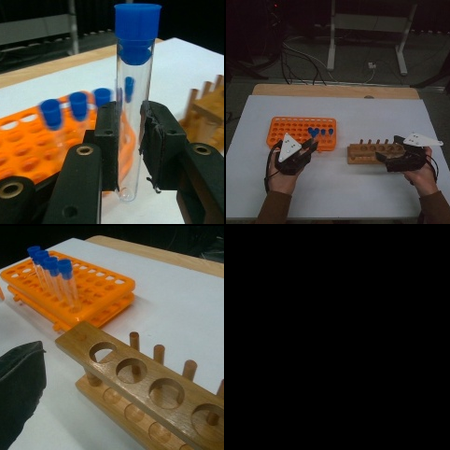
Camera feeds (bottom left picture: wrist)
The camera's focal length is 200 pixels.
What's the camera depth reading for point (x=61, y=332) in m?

Roughly 0.320 m.

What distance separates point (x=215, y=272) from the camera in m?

Somewhere near 0.425 m.

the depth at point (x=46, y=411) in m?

Maybe 0.229 m.

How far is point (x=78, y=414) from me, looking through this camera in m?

0.222 m, roughly.

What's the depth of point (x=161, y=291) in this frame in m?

The camera is 0.364 m from point (x=161, y=291).

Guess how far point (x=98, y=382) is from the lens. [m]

I'd estimate 0.222 m.

